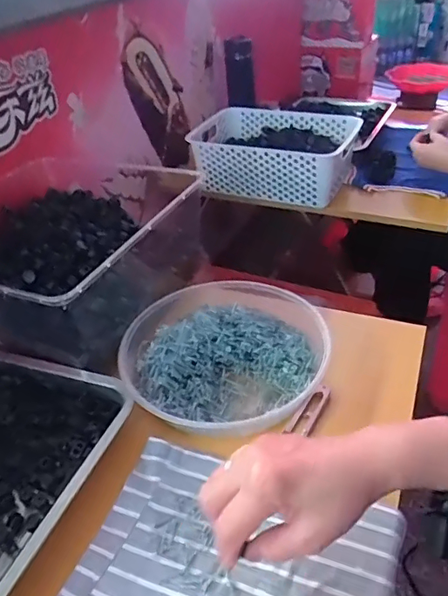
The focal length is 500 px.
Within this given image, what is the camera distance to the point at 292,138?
1.019 meters

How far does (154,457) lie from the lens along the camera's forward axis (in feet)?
1.559

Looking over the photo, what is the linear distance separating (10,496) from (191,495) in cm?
16.4

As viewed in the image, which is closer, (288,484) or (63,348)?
(288,484)

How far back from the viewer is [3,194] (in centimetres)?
73.7

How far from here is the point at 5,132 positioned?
27.95 inches

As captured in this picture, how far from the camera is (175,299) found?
624 millimetres

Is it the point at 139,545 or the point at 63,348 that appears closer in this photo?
the point at 139,545

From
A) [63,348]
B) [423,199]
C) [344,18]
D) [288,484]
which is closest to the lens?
[288,484]

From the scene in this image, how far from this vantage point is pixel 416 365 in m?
0.583

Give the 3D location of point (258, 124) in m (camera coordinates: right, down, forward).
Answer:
(0.075, -0.376, 1.086)

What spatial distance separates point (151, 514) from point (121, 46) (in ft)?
2.559

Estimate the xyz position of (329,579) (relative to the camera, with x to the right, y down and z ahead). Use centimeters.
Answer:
(8.1, 21.5, 38.2)

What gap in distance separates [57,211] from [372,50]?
146.0 centimetres

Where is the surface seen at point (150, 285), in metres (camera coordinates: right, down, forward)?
(-0.096, -0.016, 0.658)

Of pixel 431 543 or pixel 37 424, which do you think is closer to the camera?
pixel 431 543

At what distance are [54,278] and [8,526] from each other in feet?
0.913

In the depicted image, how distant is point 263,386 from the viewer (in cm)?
53.8

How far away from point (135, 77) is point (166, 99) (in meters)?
0.115

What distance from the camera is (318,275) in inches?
58.49

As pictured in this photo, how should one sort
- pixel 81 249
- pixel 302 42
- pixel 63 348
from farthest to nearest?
pixel 302 42, pixel 81 249, pixel 63 348

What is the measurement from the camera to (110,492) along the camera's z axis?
46.8 cm

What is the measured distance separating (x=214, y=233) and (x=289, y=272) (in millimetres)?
259
